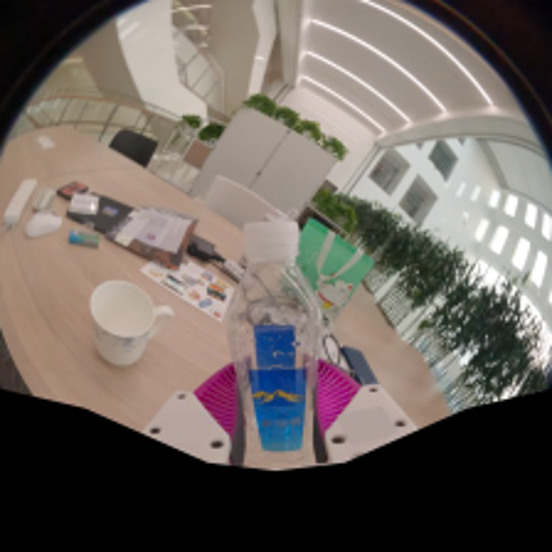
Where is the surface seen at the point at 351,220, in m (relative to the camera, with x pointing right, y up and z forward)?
(1.127, 0.823, 3.086)

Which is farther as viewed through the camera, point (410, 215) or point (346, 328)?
point (410, 215)

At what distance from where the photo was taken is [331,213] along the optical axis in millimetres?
3052

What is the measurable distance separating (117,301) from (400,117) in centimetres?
772.5

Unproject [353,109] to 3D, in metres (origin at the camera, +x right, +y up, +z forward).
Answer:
(2.671, 5.766, 5.461)

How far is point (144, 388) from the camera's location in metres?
0.220

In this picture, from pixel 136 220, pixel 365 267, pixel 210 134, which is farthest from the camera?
pixel 210 134

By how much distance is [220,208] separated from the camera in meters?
1.051

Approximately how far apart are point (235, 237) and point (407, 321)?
2.828 meters

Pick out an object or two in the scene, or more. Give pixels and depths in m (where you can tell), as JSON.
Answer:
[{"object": "white mug", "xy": [129, 319], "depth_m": 0.237}, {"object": "clear water bottle", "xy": [277, 346]}, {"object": "table", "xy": [67, 269]}]

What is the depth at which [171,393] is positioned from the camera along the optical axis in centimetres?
24.3

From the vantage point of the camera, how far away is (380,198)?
5846 mm

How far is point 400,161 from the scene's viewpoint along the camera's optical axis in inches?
209.77

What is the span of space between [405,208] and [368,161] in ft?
7.211

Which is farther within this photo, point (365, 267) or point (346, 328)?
point (346, 328)

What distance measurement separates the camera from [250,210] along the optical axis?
1.072m

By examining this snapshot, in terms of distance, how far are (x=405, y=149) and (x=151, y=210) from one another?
24.637ft

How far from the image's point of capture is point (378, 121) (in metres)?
5.465
